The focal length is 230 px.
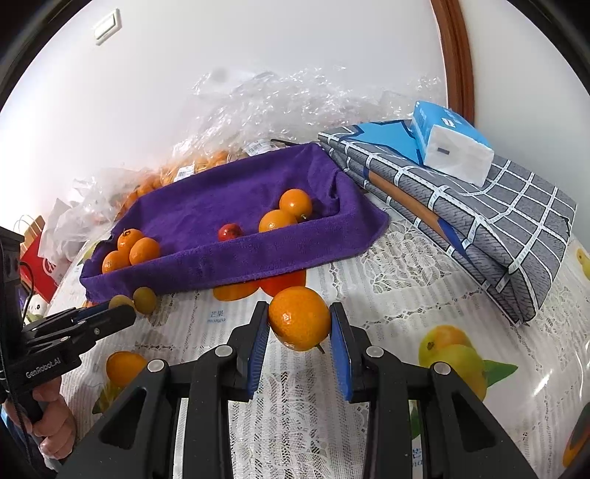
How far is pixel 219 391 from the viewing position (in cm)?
5.8

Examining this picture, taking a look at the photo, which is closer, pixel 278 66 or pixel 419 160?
pixel 419 160

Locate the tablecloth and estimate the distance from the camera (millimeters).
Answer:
(398,294), 150 millimeters

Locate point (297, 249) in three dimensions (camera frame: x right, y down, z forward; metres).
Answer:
(-0.002, -0.001, 0.174)

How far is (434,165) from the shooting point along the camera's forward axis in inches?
8.50

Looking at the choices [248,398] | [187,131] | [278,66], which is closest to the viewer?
[248,398]

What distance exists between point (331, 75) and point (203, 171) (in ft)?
1.083

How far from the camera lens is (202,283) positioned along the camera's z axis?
0.184m

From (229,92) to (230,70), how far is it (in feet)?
0.176

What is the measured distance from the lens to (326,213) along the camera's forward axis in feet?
0.710

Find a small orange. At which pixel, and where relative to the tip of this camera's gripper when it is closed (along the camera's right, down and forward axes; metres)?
(300,317), offset (-0.001, -0.006, -0.028)

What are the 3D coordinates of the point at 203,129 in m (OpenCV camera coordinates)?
(-0.210, -0.264, 0.411)

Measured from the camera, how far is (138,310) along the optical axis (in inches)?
6.63

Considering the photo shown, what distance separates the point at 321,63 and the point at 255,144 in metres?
0.241

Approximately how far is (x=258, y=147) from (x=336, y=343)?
0.362m

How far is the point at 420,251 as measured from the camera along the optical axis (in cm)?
17.2

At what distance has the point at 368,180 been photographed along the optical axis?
234mm

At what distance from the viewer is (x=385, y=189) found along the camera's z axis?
0.691 ft

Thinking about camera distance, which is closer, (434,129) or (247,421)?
(247,421)
